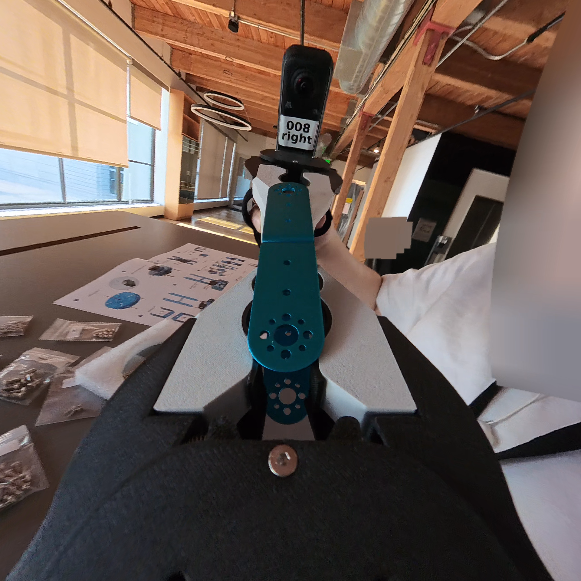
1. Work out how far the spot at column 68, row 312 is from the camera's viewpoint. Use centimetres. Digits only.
31.1
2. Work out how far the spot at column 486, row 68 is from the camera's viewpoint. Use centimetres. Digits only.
296.9
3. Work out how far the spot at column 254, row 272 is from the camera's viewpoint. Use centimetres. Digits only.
12.6
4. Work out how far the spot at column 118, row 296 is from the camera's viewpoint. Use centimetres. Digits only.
36.8
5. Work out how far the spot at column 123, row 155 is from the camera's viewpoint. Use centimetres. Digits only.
452.2
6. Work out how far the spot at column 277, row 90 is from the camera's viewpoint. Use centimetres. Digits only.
492.1
